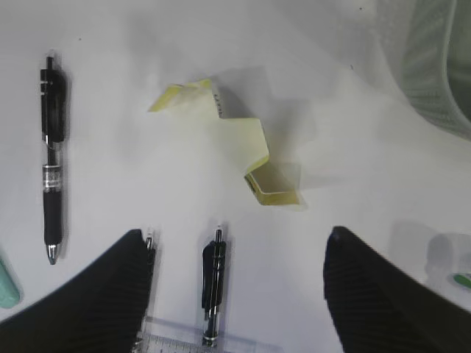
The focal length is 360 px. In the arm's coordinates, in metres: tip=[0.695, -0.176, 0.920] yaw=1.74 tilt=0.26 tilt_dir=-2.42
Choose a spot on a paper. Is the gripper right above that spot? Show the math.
Paper: pixel (246, 141)
Spot straight below the gripper: (255, 162)
Error right in the picture ≈ -0.007 m
Error up in the picture ≈ 0.013 m
Picture right, in the arm's axes = (cos(yaw), sin(yaw)) = (cos(1.74), sin(1.74)) = (-0.168, 0.986)
Picture up, in the arm's axes = (-sin(yaw), cos(yaw)) = (-0.986, -0.168)
Move = error right * picture right + error up * picture up = -0.007 * (-0.168, 0.986) + 0.013 * (-0.986, -0.168) = (-0.012, -0.009) m
New position = tip + move = (0.695, -0.176) + (-0.012, -0.009) = (0.683, -0.185) m
Length of the move = sqrt((-0.012)^2 + (-0.009)^2) = 0.015 m
Lined up (within 0.02 m)? 0.015 < 0.02, so yes
